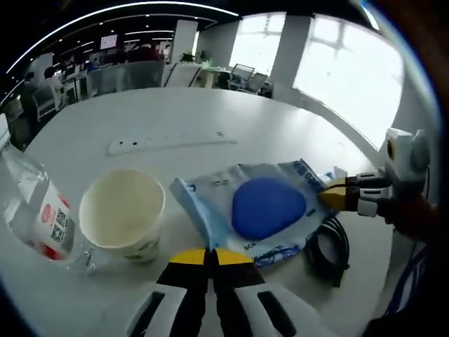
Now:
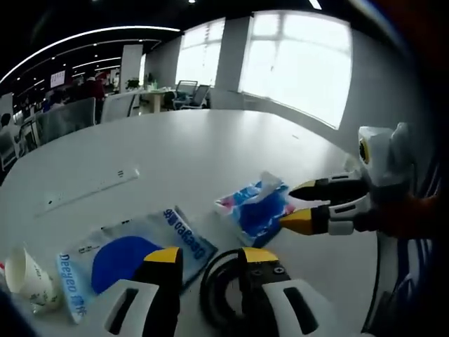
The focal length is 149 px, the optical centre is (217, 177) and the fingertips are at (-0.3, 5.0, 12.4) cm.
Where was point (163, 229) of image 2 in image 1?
[295, 177]
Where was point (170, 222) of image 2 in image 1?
[299, 172]
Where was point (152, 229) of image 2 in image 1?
[284, 177]
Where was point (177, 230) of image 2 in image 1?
[308, 180]
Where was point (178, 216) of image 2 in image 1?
[307, 168]
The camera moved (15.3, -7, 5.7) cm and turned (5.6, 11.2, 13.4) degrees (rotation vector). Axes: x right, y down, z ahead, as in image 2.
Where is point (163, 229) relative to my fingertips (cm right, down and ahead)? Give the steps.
Match in image 1: (295, 177)
Lens distortion: too large to triangulate
Depth by eye ≈ 19.5 cm
Right of the camera ≈ -7.7 cm
Down from the camera ≈ 7.3 cm
Offset = (right, down, depth) − fingertips = (-7.7, 7.3, 19.5) − (-0.3, 5.0, 12.4) = (-7.4, 2.3, 7.1) cm
Would closing now pinch that exact spot? no
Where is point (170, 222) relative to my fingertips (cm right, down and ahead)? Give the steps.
Match in image 1: (299, 172)
Lens distortion: too large to triangulate
Depth by eye ≈ 20.2 cm
Right of the camera ≈ -6.9 cm
Down from the camera ≈ 6.4 cm
Offset = (right, down, depth) − fingertips = (-6.9, 6.4, 20.2) − (-0.3, 5.0, 12.4) = (-6.6, 1.4, 7.8) cm
Would closing now pinch that exact spot? no
